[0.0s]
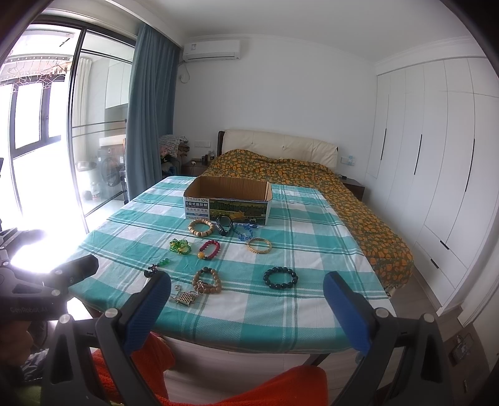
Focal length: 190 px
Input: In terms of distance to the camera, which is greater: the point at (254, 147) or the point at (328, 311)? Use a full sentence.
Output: Comparing the point at (254, 147) with the point at (328, 311), the object at greater depth is the point at (254, 147).
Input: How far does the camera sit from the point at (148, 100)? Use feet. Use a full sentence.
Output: The point at (148, 100) appears at a camera distance of 5.4 ft.
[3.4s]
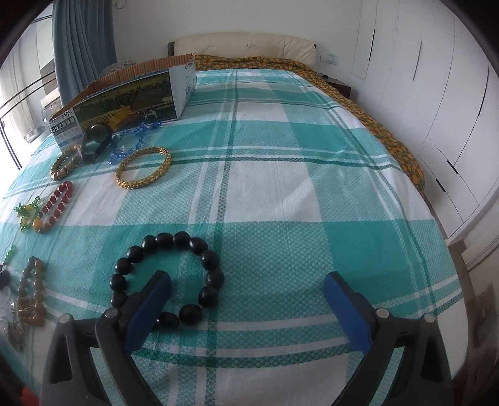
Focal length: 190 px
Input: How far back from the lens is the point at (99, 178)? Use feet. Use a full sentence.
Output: Relative to the camera, the point at (99, 178) sits at a depth of 0.6 ft.
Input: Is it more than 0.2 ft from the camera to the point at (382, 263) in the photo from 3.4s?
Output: Yes
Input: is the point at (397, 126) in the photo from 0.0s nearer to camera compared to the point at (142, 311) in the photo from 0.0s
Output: No
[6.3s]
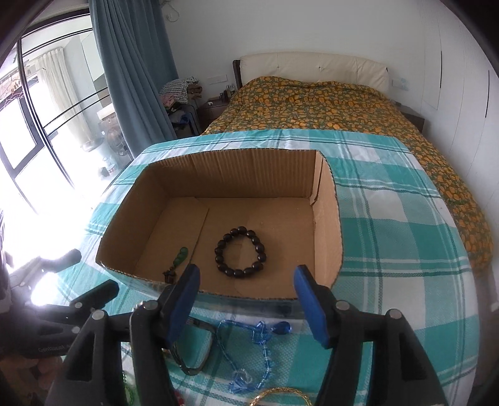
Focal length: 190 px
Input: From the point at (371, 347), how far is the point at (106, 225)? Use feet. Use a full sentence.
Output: The 3D distance between the point at (371, 347) and the point at (106, 225) comes to 1.7 ft.
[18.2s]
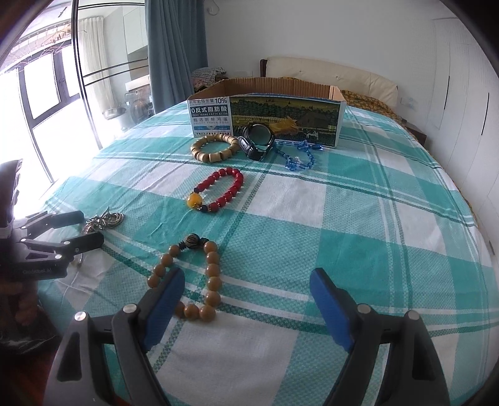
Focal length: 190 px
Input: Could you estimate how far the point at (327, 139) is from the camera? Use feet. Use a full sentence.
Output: From the lens, the point at (327, 139) is about 0.9 ft away.
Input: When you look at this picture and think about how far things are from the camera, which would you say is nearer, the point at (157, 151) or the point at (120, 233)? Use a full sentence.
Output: When the point at (157, 151) and the point at (120, 233) are compared by distance to the camera, the closer is the point at (120, 233).
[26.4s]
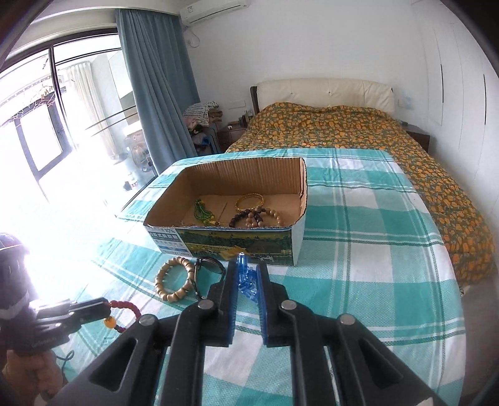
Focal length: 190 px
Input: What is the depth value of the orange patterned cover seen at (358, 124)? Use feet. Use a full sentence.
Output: The orange patterned cover seen at (358, 124) lies at roughly 4.9 ft from the camera.
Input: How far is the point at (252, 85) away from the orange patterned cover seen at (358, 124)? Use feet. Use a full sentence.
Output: The real-world distance between the point at (252, 85) and the orange patterned cover seen at (358, 124) is approximately 4.4 ft.
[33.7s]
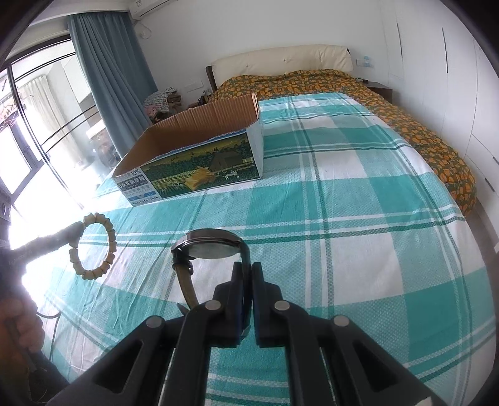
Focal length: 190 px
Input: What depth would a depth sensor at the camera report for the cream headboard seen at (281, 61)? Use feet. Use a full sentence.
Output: Along the camera's viewing axis, the cream headboard seen at (281, 61) is 5.2 ft out.
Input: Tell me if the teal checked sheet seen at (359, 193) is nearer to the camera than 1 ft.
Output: Yes
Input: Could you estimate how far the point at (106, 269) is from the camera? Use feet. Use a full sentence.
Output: As far as I can tell, the point at (106, 269) is 0.5 ft from the camera.
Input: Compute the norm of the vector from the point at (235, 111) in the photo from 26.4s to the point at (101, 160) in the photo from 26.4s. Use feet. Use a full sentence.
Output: In the real scene, the point at (235, 111) in the photo from 26.4s and the point at (101, 160) in the photo from 26.4s are separated by 7.1 ft, point to point.
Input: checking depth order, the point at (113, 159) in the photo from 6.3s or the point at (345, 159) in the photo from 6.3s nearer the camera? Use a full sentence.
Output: Between the point at (113, 159) in the photo from 6.3s and the point at (345, 159) in the photo from 6.3s, the one that comes first in depth is the point at (345, 159) in the photo from 6.3s.
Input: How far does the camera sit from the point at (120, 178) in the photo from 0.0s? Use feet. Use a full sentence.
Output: From the lens, the point at (120, 178) in the photo from 0.0s is about 6.8 ft away.
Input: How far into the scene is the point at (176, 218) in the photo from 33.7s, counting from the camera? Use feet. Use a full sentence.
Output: The estimated depth of the point at (176, 218) in the photo from 33.7s from the camera is 0.9 ft.
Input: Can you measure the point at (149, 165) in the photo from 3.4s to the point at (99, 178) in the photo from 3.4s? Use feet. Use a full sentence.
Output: Measured point to point, the point at (149, 165) in the photo from 3.4s and the point at (99, 178) in the photo from 3.4s are 0.2 ft apart.
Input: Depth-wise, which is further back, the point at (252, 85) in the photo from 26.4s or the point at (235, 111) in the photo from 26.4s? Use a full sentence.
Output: Between the point at (252, 85) in the photo from 26.4s and the point at (235, 111) in the photo from 26.4s, the more distant from the lens is the point at (235, 111) in the photo from 26.4s.
